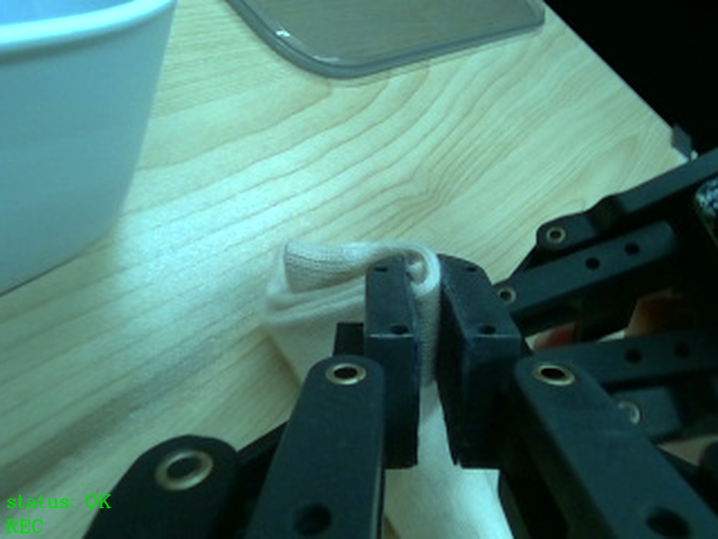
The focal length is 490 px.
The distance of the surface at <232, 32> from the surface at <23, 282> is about 14.2 centimeters.
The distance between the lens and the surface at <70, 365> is 11.8 centimeters.
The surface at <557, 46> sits 40.3 centimeters from the camera.
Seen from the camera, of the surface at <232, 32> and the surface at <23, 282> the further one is the surface at <232, 32>.
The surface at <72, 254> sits 12.7 centimeters from the camera.
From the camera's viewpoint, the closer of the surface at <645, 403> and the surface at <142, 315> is the surface at <645, 403>.
